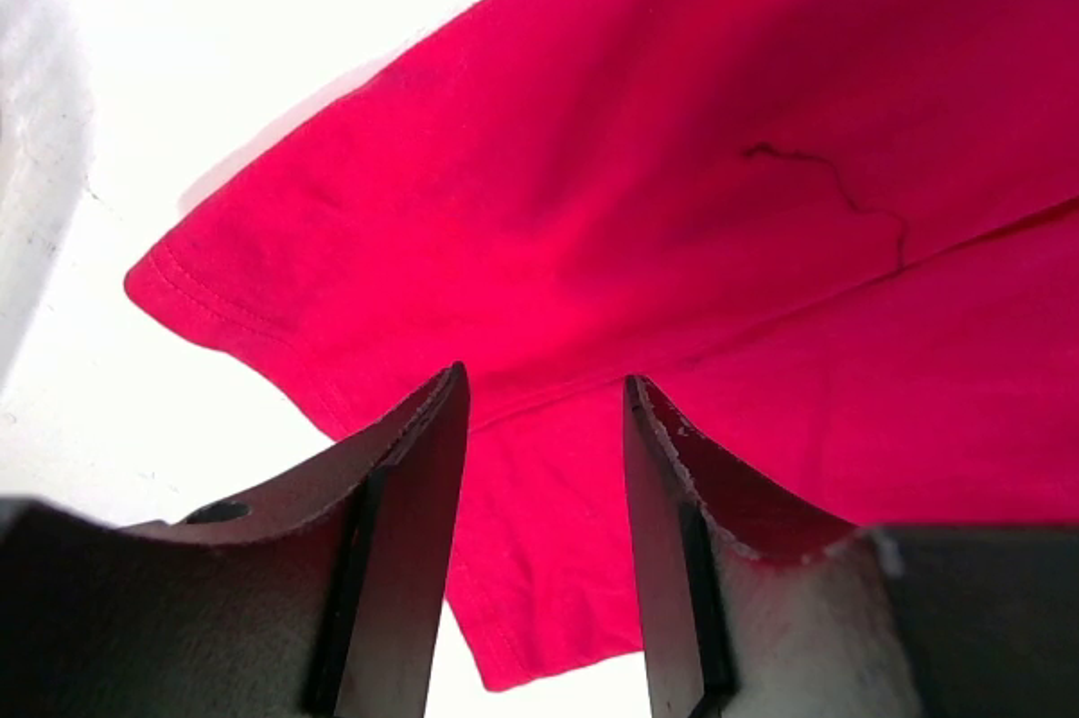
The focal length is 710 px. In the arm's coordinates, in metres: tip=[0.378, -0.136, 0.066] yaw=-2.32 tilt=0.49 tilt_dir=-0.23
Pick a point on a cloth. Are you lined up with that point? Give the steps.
Cloth: at (787, 151)
Going straight down, the gripper lands at: (602, 284)
Offset right in the picture ~ 0.044 m
Offset up in the picture ~ 0.041 m
Picture right, in the arm's axes = (cos(yaw), sin(yaw)) = (cos(-2.32), sin(-2.32)) = (-0.681, -0.732)
Picture up, in the arm's axes = (-sin(yaw), cos(yaw)) = (0.732, -0.681)
Move = offset right * picture right + offset up * picture up = 0.044 * (-0.681, -0.732) + 0.041 * (0.732, -0.681) = (0.000, -0.060) m
Goal = tip + move = (0.378, -0.136) + (0.000, -0.060) = (0.378, -0.196) m
Distance to move = sqrt(0.000**2 + (-0.060)**2) = 0.060 m
Lined up (within 0.02 m)? 0.060 >= 0.02, so no
